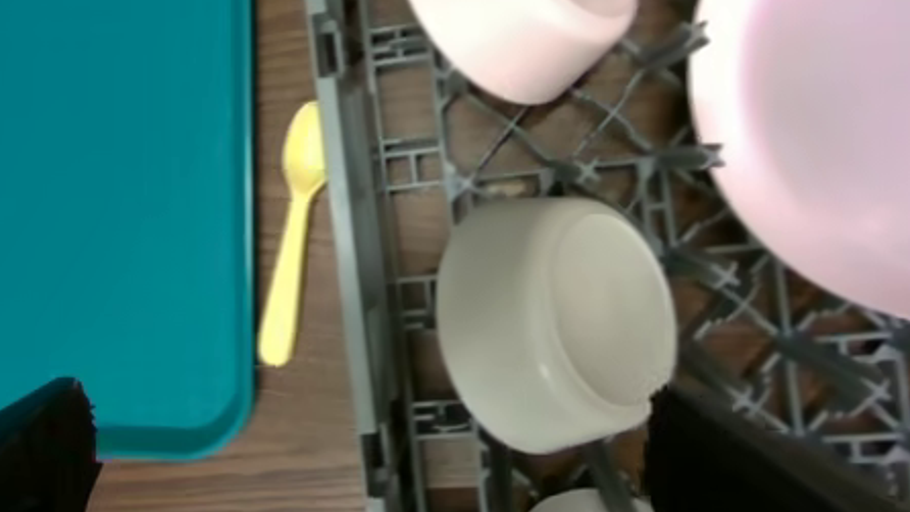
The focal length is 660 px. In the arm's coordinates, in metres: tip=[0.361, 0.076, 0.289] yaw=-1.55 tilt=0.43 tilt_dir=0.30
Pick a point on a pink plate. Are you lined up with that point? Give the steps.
Pink plate: at (884, 54)
Going straight down, the gripper lands at: (433, 228)
Error right in the image ≈ 0.177 m
Error up in the image ≈ 0.079 m
Image right, in the arm's axes = (cos(yaw), sin(yaw)) = (cos(-1.55), sin(-1.55)) = (0.021, -1.000)
Image up, in the arm's axes = (-sin(yaw), cos(yaw)) = (1.000, 0.021)
Move = error right · image right + error up · image up = 0.177 · (0.021, -1.000) + 0.079 · (1.000, 0.021) = (0.083, -0.175) m
Target = tip + move = (0.361, 0.076) + (0.083, -0.175) = (0.444, -0.099) m
Distance to move = √(0.083² + (-0.175)²) = 0.194 m
Lined up (within 0.02 m)? 0.194 ≥ 0.02, so no
